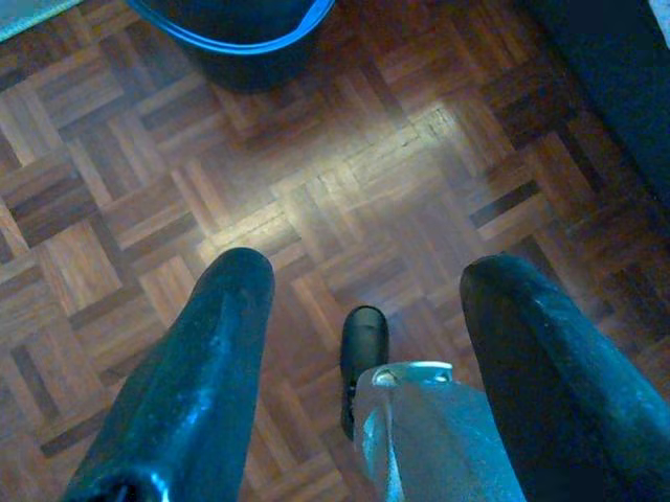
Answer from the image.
> Which is nearest the camera out of the parquet floor at <347, 179> and the spot at pixel <219, 320>?
A. the spot at pixel <219, 320> B. the parquet floor at <347, 179>
A
> How far off is the spot at pixel <184, 212> from the parquet floor at <347, 179>?
A. 39 cm B. 58 cm C. 26 cm D. 87 cm
C
> At what distance from the camera does the spot at pixel <487, 70> appear?
A. 68 cm B. 247 cm C. 36 cm D. 130 cm
A
